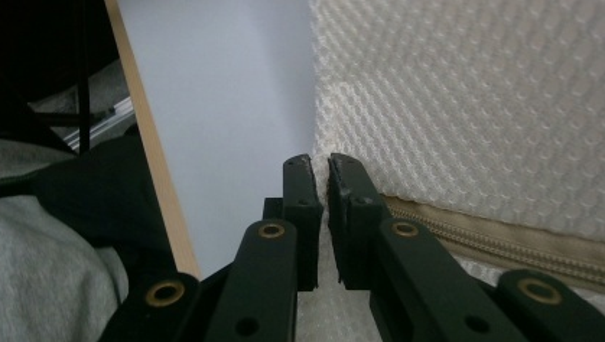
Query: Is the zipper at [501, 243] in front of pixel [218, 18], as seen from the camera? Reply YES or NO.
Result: YES
